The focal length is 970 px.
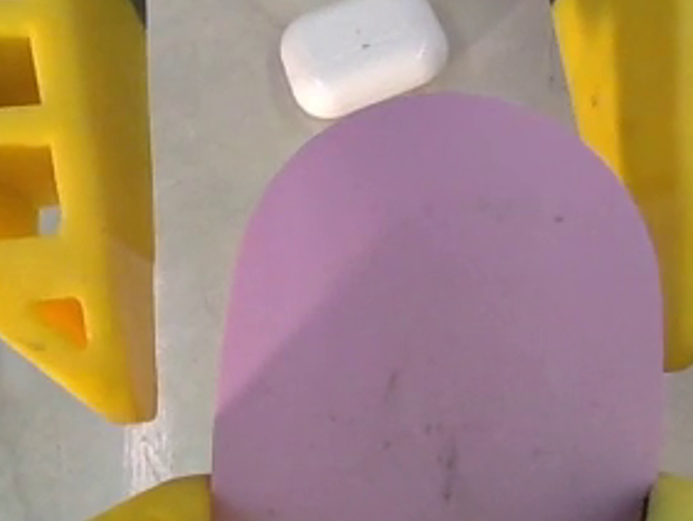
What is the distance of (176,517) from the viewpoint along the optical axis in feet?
0.282

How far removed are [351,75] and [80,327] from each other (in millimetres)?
255

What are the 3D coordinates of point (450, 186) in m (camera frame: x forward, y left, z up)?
(0.086, -0.009, 0.007)

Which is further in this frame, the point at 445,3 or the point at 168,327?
the point at 445,3

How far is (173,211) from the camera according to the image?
0.360m

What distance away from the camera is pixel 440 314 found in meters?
0.086

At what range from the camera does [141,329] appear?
0.111 m

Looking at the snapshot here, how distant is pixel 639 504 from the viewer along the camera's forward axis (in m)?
0.086

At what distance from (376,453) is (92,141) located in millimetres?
42

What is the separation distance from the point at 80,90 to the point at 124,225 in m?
0.017

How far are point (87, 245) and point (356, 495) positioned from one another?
3.8cm

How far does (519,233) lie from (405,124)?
14mm

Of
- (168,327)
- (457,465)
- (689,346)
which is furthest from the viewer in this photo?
(168,327)

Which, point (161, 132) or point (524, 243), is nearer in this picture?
point (524, 243)

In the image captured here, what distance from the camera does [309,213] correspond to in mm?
87

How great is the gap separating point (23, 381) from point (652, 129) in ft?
0.936

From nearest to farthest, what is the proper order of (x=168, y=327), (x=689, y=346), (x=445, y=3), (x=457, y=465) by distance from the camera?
1. (x=457, y=465)
2. (x=689, y=346)
3. (x=168, y=327)
4. (x=445, y=3)

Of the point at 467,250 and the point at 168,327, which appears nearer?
the point at 467,250

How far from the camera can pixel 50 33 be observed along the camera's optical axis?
0.096 metres

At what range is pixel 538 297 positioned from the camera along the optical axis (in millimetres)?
86

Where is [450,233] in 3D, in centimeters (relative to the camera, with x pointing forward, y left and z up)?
(8.6, -0.9, 0.2)

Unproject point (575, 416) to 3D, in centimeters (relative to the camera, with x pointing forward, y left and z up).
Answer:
(8.5, -2.0, -1.4)

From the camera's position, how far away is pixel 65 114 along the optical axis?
3.82 inches
